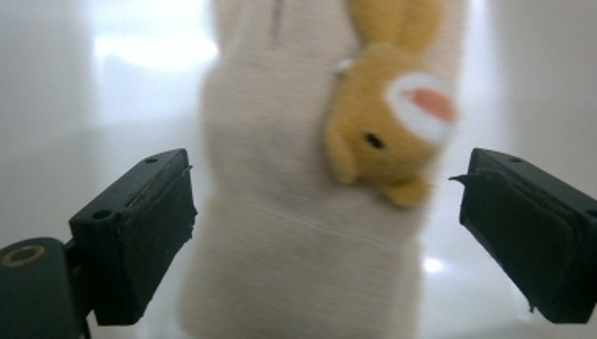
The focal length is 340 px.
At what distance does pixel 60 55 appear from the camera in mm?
144

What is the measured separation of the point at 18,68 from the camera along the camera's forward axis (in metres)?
0.142

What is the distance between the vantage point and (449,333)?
15.8 centimetres

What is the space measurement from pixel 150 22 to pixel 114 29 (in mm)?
15

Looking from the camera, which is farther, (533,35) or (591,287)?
(533,35)

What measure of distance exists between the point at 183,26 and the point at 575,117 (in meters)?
0.194

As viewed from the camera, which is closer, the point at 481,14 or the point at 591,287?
the point at 591,287

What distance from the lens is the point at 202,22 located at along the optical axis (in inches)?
5.97

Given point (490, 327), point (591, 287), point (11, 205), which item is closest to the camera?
point (591, 287)

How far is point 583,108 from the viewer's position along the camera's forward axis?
0.555ft

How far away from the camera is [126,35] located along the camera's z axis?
5.83 inches

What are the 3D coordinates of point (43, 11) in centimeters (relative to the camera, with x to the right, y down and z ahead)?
(-10.6, -6.5, 14.3)

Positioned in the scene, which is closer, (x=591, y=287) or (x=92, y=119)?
(x=591, y=287)

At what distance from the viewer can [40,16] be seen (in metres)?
0.143

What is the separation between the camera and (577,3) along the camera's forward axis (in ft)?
0.561

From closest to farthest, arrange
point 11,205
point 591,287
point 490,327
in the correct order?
point 591,287 < point 11,205 < point 490,327

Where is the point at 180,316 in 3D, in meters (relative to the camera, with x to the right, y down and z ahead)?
(-0.049, 0.061, 0.141)

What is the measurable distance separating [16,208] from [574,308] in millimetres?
187

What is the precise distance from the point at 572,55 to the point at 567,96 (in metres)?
0.021

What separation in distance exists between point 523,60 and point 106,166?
0.201 m

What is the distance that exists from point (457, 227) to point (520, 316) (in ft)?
0.177

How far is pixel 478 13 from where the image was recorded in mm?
165

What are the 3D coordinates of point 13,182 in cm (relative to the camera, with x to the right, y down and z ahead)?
(-11.6, 0.5, 14.0)
